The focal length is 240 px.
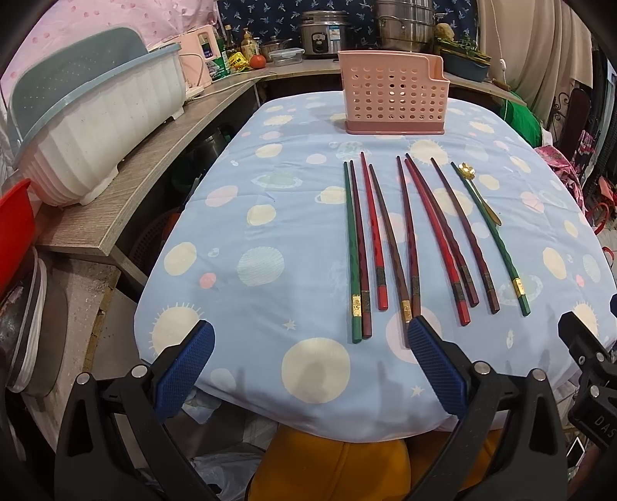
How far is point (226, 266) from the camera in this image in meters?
0.232

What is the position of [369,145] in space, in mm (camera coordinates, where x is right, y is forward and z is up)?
(94, 335, 162)

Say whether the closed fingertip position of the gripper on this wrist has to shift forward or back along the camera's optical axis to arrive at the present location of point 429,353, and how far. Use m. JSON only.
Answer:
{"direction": "back", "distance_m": 0.045}

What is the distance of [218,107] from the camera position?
16.06 inches

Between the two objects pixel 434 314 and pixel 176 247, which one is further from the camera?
pixel 176 247

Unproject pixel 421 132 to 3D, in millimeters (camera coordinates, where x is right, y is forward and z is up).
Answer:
(196, 345, 206)

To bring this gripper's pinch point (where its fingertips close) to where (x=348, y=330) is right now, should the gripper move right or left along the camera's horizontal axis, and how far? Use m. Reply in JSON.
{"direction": "right", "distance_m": 0.031}

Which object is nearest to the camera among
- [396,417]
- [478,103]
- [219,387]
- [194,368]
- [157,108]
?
[194,368]

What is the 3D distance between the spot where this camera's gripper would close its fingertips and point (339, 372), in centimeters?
6.7

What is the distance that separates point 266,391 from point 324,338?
63 millimetres

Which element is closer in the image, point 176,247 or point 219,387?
point 219,387

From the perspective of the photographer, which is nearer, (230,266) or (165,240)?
(230,266)

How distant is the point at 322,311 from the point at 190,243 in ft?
0.587

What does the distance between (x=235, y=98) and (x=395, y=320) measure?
0.575 m

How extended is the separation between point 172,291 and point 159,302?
0.78 inches

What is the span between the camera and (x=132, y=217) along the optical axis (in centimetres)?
54.6

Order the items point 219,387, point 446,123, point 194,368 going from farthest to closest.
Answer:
point 446,123, point 219,387, point 194,368

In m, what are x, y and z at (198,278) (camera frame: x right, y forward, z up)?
(-0.116, 0.228, -0.030)

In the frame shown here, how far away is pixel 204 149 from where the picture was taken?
1.985 ft

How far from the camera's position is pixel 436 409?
0.128m

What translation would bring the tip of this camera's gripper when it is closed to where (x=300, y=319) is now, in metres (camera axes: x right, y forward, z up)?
(-0.007, 0.059, -0.023)

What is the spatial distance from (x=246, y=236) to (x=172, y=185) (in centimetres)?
58.2

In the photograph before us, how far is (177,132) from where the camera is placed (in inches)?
13.66

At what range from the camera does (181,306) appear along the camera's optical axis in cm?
20.9

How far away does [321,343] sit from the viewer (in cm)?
17.5

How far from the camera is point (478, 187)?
25.5 cm

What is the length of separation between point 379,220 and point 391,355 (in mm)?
139
